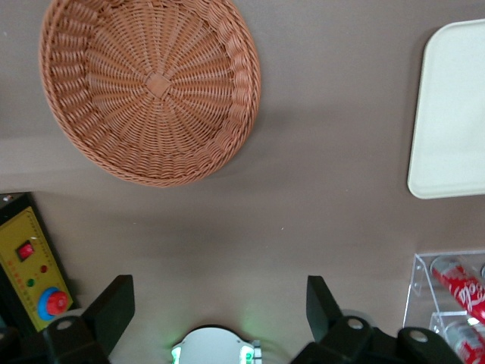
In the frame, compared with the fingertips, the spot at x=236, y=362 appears lower.
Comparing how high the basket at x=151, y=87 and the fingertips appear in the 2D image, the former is higher.
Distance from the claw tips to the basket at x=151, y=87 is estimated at 0.364 meters.
